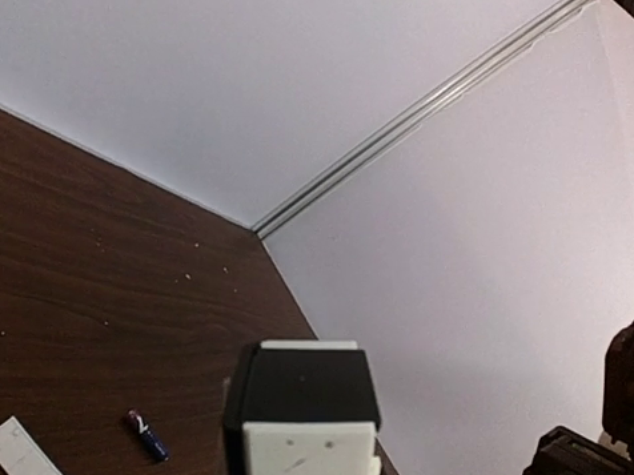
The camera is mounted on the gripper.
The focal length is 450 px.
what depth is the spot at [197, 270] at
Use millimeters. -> 546mm
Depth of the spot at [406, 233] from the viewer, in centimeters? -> 83.7cm
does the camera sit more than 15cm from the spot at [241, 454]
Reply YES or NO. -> NO
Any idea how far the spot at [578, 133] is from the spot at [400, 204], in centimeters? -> 39.2cm
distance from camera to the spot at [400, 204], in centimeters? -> 85.6cm
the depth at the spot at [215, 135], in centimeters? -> 63.0cm
